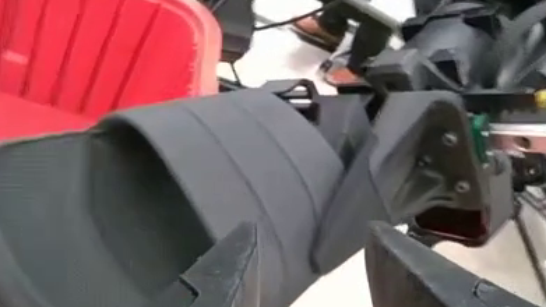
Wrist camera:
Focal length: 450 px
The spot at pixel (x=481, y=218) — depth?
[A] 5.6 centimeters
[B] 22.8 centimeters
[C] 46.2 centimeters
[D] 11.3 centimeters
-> [B]
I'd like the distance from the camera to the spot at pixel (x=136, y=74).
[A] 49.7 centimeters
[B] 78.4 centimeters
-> [A]
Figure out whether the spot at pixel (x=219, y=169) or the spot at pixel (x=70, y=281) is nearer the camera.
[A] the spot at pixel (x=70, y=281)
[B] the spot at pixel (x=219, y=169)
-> [A]
